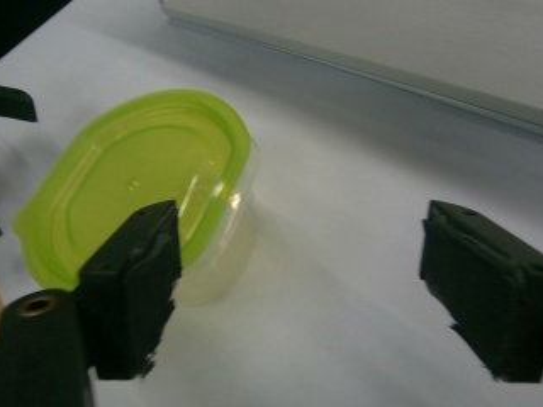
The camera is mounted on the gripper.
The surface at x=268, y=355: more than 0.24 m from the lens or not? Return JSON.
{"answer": false}
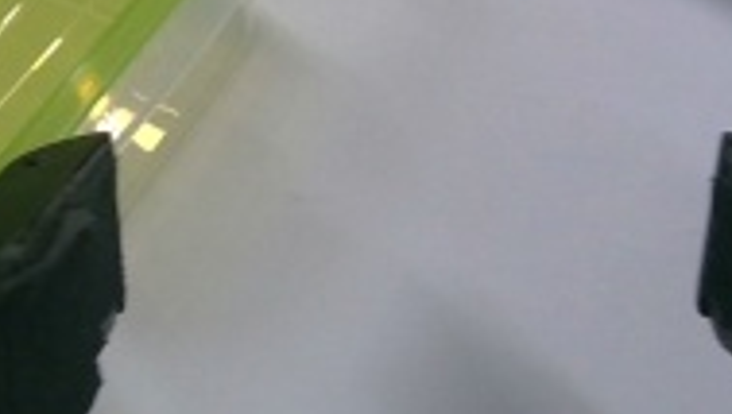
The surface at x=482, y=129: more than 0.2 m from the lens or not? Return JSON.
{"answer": false}
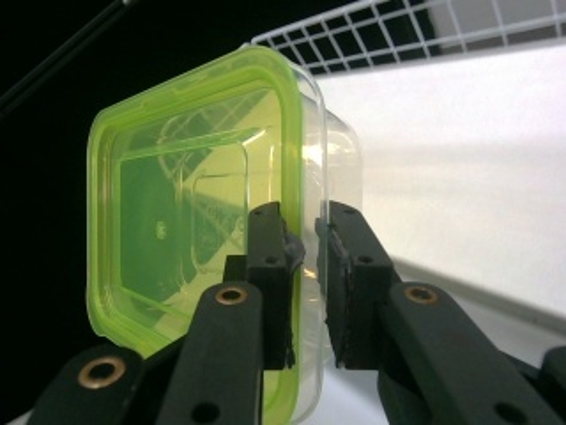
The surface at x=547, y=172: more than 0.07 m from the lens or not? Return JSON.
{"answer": true}
